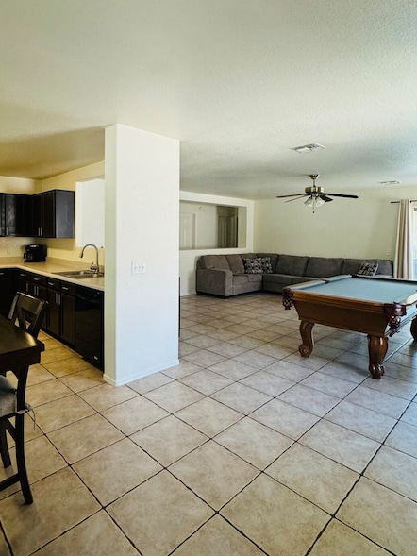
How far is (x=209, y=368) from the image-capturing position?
3.74 metres

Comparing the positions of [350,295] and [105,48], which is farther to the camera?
[350,295]

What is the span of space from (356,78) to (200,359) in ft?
10.4

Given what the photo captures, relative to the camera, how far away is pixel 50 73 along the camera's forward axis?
72.5 inches

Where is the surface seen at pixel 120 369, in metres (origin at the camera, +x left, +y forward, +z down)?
(0.88, 3.22, 0.87)

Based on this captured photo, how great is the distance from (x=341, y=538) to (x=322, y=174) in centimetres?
515

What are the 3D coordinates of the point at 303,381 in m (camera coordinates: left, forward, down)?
(-0.95, 3.54, 1.03)

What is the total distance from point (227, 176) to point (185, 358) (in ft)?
10.9

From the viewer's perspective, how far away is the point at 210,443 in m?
2.44

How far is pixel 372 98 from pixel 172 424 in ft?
9.51

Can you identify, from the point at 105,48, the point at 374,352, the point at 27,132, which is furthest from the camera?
the point at 374,352

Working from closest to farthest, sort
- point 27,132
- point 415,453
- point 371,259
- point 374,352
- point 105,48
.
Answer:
point 105,48
point 415,453
point 27,132
point 374,352
point 371,259

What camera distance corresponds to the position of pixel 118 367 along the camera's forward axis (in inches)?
126

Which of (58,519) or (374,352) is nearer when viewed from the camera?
(58,519)

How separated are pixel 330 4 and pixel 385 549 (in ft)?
8.25

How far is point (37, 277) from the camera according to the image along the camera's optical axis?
177 inches

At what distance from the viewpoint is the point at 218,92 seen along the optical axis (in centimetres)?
219

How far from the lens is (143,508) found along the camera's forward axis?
187 centimetres

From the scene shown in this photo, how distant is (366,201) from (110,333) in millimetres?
6926

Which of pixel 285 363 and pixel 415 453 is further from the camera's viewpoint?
pixel 285 363

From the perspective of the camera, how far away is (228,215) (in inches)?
388

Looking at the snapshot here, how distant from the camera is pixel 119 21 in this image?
139 cm

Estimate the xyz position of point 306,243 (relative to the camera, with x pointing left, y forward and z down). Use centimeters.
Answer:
(-255, 880, -99)
